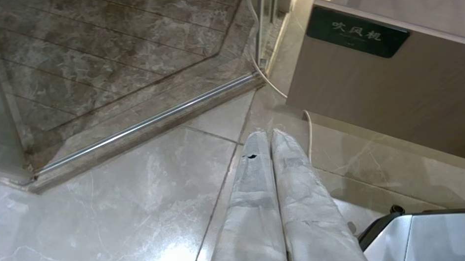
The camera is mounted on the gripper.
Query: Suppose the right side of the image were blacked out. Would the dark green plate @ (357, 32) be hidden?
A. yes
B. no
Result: A. yes
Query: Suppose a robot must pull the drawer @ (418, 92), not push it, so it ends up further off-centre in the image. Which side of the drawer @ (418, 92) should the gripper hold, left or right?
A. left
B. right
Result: B. right
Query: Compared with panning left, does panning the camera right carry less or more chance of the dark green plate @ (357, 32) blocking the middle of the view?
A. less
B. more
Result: B. more
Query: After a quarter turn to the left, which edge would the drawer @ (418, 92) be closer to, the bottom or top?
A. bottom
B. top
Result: B. top
